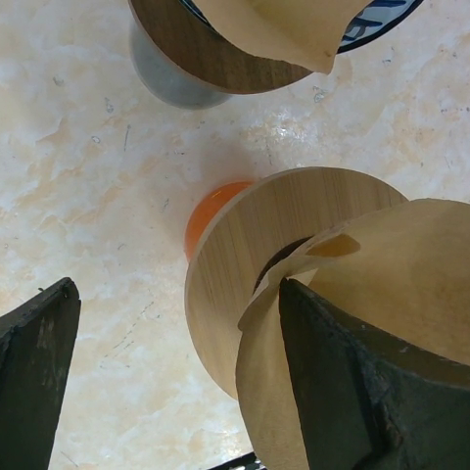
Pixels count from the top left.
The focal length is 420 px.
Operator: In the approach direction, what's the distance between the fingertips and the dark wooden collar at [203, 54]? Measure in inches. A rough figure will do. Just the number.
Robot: 3
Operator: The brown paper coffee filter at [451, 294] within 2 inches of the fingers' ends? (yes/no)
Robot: no
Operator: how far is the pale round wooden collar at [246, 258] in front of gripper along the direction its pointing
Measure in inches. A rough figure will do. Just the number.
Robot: 1
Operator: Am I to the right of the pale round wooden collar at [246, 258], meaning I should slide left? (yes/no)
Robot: no
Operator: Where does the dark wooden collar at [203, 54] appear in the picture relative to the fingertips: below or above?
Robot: above
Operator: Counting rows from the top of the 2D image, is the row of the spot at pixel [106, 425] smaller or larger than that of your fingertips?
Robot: larger
